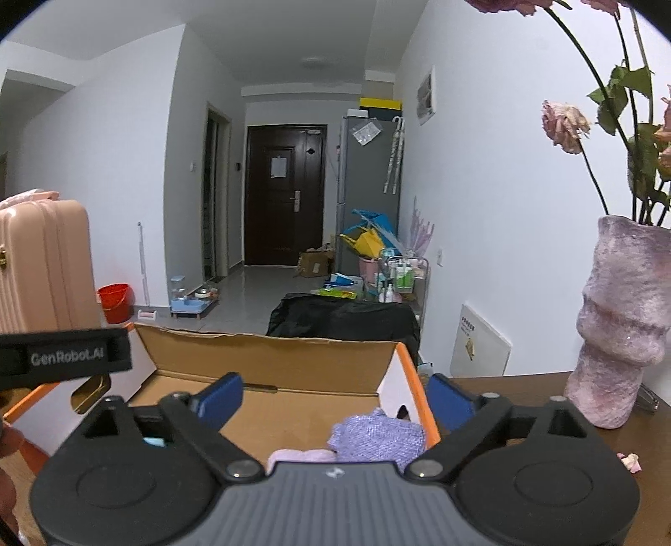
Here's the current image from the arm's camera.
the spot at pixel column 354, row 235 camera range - 101 inches.
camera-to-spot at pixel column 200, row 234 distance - 119 inches.
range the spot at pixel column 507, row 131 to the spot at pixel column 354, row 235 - 71 inches.
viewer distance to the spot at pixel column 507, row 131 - 32 inches.
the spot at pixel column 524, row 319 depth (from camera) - 31 inches.
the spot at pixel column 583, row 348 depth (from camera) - 12 inches.
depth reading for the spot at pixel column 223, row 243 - 142 inches.
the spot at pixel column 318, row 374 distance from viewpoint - 13 inches.
